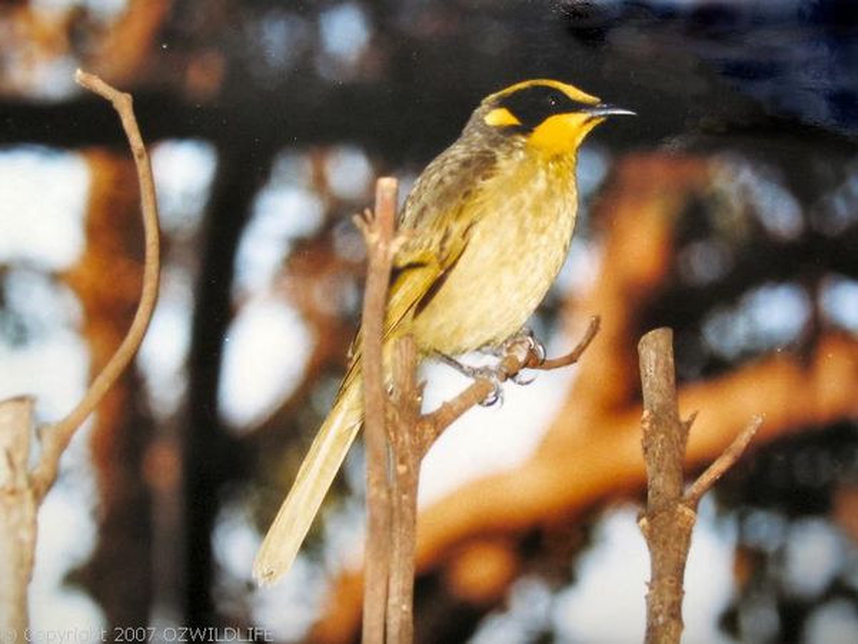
- Need the bird at column 464, row 264's length.
- 21.4 centimetres
- The dry stick at column 142, row 315 from the bird at column 464, row 264, distance?
- 13.2 centimetres
- I'm trying to figure out if the dry stick at column 142, row 315 or the bird at column 464, row 264 is closer to the camera. Which?
- The dry stick
- Jaw opening for the bird at column 464, row 264?
- 5.9 centimetres
